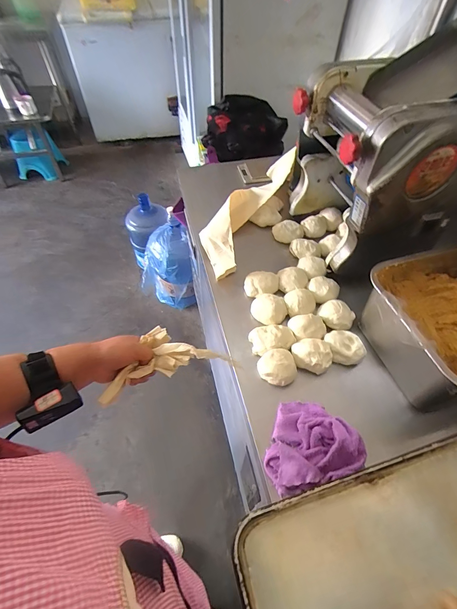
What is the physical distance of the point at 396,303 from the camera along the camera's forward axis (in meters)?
0.480

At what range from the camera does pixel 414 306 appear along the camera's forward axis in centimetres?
61.5

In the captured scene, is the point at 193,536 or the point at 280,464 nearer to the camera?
the point at 280,464

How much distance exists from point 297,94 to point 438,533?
753 millimetres

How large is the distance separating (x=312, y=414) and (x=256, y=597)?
26.5cm

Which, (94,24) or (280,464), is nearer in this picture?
(280,464)

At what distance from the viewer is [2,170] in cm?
226.6

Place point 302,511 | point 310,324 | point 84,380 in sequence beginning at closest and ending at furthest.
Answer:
point 302,511 → point 84,380 → point 310,324

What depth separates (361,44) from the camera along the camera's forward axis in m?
1.264

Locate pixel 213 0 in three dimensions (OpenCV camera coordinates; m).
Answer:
(-0.063, -1.262, 1.281)

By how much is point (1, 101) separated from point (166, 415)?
215.1cm

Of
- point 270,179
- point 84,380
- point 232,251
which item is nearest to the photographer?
point 84,380

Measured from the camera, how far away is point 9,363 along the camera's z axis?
398 mm

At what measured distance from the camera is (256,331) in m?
0.638

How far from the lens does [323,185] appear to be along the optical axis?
2.684ft

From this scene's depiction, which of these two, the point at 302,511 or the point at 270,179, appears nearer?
the point at 302,511

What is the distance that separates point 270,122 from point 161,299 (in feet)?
3.305

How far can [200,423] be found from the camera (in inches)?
52.56

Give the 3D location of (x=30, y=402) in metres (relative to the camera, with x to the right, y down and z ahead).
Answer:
(-0.252, 0.125, 0.394)

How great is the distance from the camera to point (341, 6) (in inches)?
52.08

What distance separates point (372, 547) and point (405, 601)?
0.172ft

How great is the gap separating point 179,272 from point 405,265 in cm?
107.5

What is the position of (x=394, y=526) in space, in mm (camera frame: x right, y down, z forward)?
(209, 280, 390)
